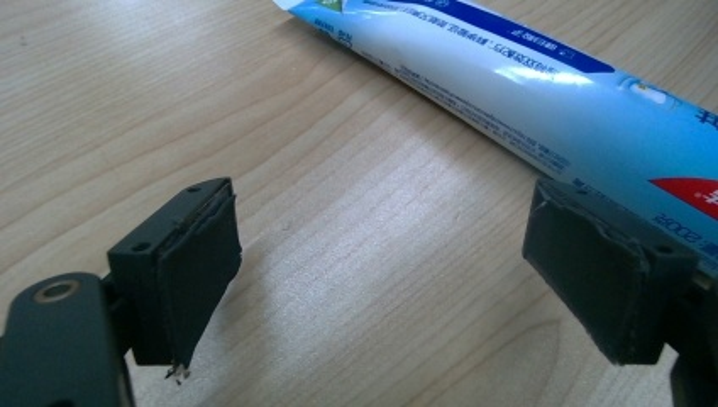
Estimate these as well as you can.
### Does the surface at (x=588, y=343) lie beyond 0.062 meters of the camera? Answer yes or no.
yes

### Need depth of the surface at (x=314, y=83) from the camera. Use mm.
147 millimeters

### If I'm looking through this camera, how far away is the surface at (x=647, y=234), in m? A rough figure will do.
0.07 meters

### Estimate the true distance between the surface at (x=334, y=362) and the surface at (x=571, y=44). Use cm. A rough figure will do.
17 centimeters

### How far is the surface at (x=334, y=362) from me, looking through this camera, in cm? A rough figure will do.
10 centimeters

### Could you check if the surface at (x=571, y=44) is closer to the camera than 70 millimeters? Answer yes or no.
no

